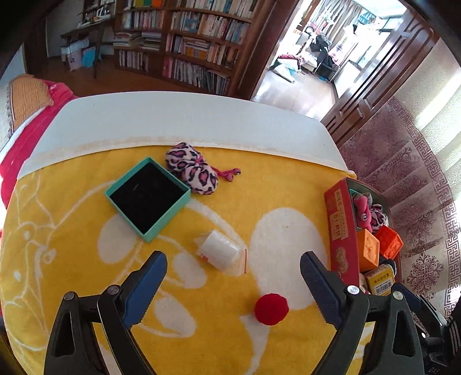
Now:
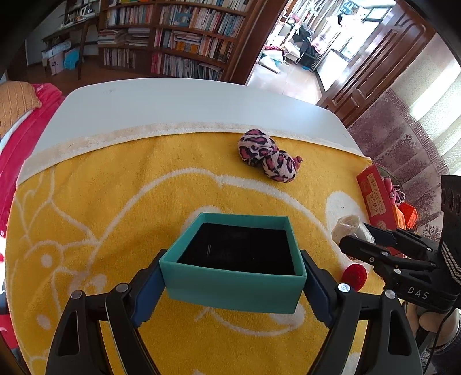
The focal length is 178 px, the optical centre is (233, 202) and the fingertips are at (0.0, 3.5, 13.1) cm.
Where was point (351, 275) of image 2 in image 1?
[265, 305]
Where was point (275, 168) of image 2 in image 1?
[186, 181]
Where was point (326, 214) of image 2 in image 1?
[254, 232]
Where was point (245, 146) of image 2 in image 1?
[167, 159]
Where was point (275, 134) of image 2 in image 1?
[217, 145]
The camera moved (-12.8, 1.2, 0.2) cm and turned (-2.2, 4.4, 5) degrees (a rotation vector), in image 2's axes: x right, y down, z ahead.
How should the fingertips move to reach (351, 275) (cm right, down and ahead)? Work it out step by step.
Same point in image 1: (265, 305)
Lens distortion: too large to triangulate
Depth ~ 18.7 cm
Right of the camera ~ 16.2 cm
Down from the camera ~ 9.8 cm
From the fingertips = (right, down, depth) - fingertips = (16.2, 9.8, 18.7) - (0.0, 3.5, 13.1) = (16.2, 6.3, 5.6) cm
Between the fingers? no
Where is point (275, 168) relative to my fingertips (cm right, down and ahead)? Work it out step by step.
Same point in image 1: (186, 181)
Lens distortion: small
With the camera's turn undone = (186, 181) rotated by (2.2, -4.4, -5) degrees = (169, 178)
Disparity in x = 169 - 275 = -106 px
Pixels from centre = 169 - 233 = -64 px
Depth = (focal length * move right - pixels from centre * move ahead) / disparity = (178 * (-12.8) - (-64) * 0.2) / (-106) = (-2278.4 - (-12.8)) / (-106) = -2265.6 / (-106) = 21.4 cm
Right of the camera ~ 5.2 cm
Down from the camera ~ -4.2 cm
From the fingertips = (right, down, depth) - fingertips = (5.2, -4.2, 21.4) - (0.0, 3.5, 13.1) = (5.2, -7.7, 8.3) cm
Between the fingers? no
